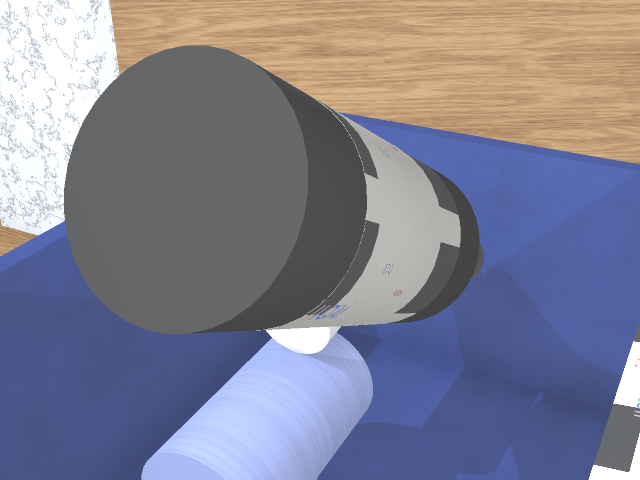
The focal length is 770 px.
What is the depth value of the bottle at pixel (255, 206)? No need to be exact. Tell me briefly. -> Roughly 0.19m from the viewpoint.
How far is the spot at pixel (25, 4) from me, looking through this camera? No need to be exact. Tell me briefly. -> That's 2.27m.
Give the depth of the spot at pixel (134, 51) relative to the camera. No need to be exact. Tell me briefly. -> 2.97m from the camera.
